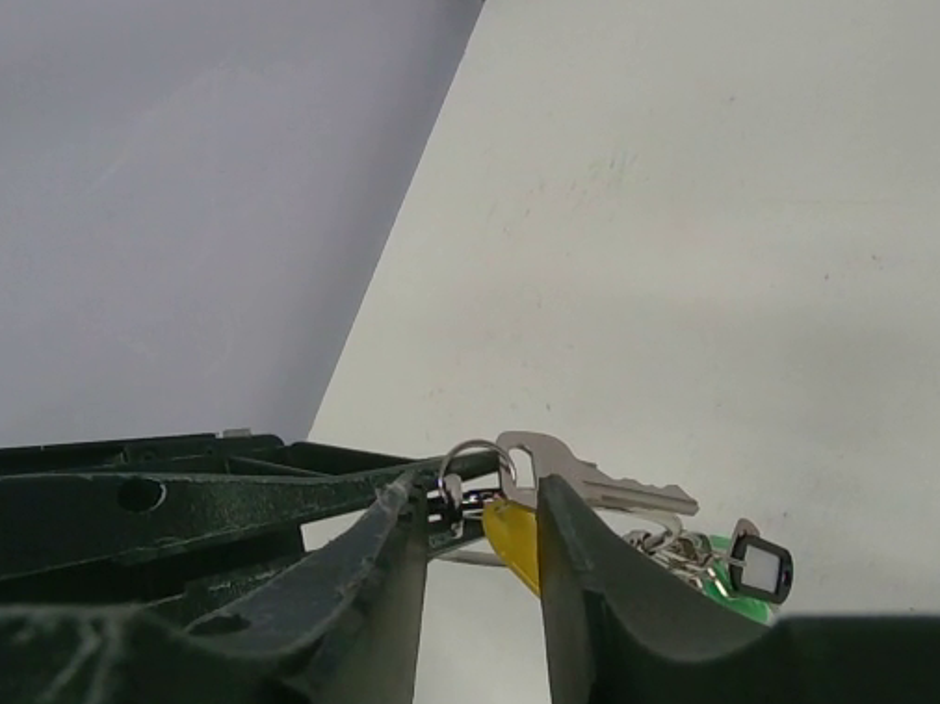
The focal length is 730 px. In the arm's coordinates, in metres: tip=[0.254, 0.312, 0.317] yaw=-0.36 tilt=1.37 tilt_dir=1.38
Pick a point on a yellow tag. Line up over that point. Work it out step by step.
Yellow tag: at (509, 526)
Going straight down, the gripper lands at: (881, 631)
Error right in the picture ≈ -0.005 m
Error up in the picture ≈ -0.003 m
Picture right, in the arm's axes = (cos(yaw), sin(yaw)) = (cos(-0.36), sin(-0.36)) = (0.936, -0.352)
Picture up, in the arm's axes = (-sin(yaw), cos(yaw)) = (0.352, 0.936)
Move = error right × picture right + error up × picture up = -0.005 × (0.936, -0.352) + (-0.003) × (0.352, 0.936) = (-0.006, -0.001) m
Target = tip + move = (0.254, 0.312) + (-0.006, -0.001) = (0.248, 0.311) m
Distance to move = √((-0.006)² + (-0.001)²) = 0.006 m
Already lined up (within 0.02 m)? 0.006 < 0.02, so yes
